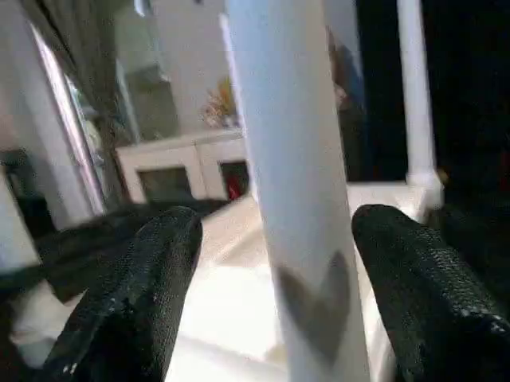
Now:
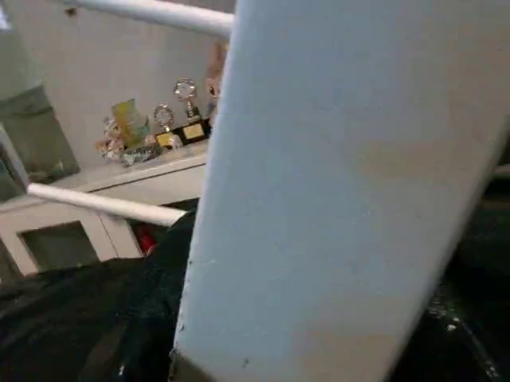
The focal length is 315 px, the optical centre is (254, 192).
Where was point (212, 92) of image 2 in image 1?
hidden
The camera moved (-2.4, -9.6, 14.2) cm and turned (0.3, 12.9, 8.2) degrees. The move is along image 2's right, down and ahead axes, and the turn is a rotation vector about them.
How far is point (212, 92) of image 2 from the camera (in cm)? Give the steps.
Match in image 1: hidden, so can't triangulate
Estimated depth ≈ 73.0 cm
